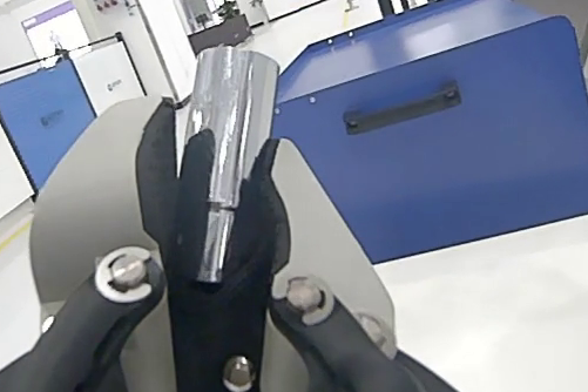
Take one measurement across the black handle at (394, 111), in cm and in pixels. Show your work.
Physical span ≈ 14.1 cm
Edge pixels: (345, 126), (461, 91)
Span in pixels = sqrt((461 - 345)^2 + (126 - 91)^2) = 121 px
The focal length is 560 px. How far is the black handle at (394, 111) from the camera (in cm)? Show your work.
Depth = focal length * physical span / span in pixels = 560 * 14.1 / 121 = 65.3 cm
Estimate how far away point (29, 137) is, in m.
4.734
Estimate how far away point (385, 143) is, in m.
0.711
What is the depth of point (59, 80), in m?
5.306
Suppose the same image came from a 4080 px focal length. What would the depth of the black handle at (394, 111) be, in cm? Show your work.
Depth = focal length * physical span / span in pixels = 4080 * 14.1 / 121 = 475.4 cm
